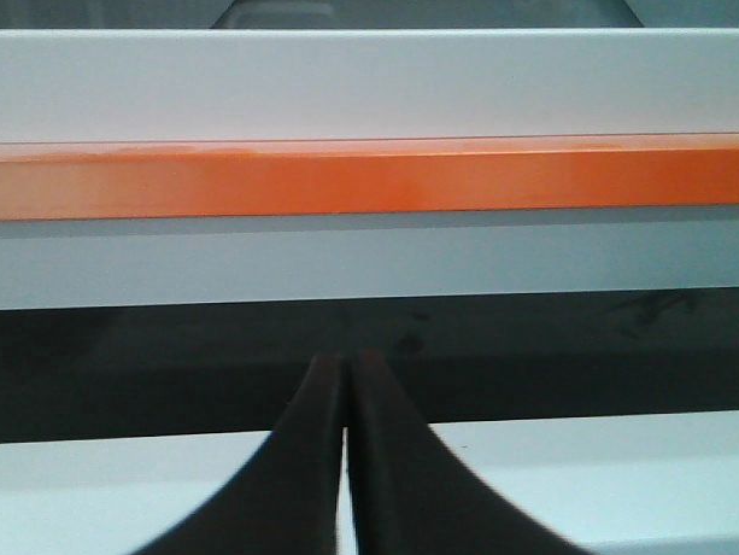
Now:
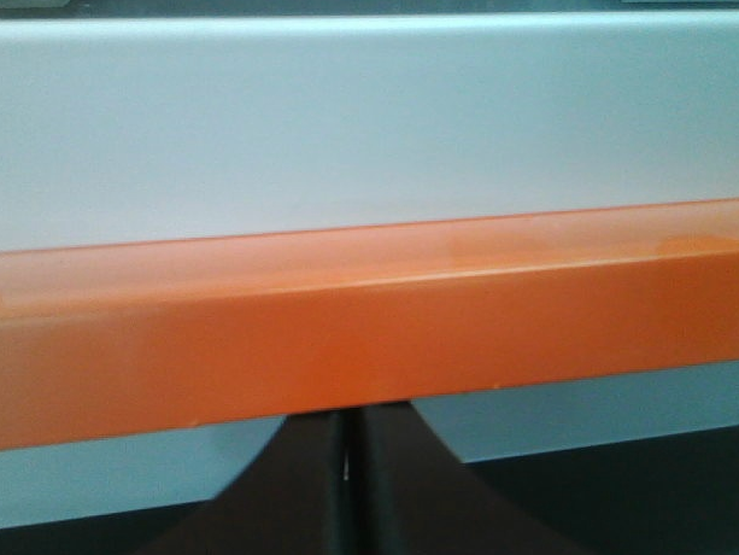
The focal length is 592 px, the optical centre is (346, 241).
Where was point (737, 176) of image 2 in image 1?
[637, 110]
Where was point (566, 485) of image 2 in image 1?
[553, 339]
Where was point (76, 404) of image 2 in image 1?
[293, 185]
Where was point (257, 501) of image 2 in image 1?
on the gripper
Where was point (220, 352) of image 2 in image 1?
[358, 163]
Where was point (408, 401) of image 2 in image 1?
on the gripper
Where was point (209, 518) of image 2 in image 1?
on the gripper
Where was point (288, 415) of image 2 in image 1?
on the gripper
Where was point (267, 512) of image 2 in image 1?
on the gripper
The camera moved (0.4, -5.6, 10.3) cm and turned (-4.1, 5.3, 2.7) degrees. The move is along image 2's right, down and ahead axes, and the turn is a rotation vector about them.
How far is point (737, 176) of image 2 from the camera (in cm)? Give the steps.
In image 1: (637, 110)
Lens distortion: small
With the camera's turn undone = (637, 110) rotated by (4.1, -5.3, -2.7) degrees = (569, 59)
Parallax in x = 569 - 737 = -168 px
Pixels from centre = 569 - 346 = 223 px
Depth = (focal length * move right - pixels from centre * move ahead) / parallax = (592 * 0.4 - 223 * 10.3) / (-168) = (236.8 - 2296.9) / (-168) = -2060.1 / (-168) = 12.3 cm
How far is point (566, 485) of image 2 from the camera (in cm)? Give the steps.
In image 1: (553, 339)
Lens distortion: small
With the camera's turn undone = (553, 339) rotated by (4.1, -5.3, -2.7) degrees = (495, 286)
Parallax in y = 286 - 485 = -199 px
Pixels from centre = 286 - 241 = 45 px
Depth = (focal length * move down - pixels from centre * move ahead) / parallax = (592 * (-5.6) - 45 * 10.3) / (-199) = (-3315.2 - 463.5) / (-199) = -3778.7 / (-199) = 19.0 cm
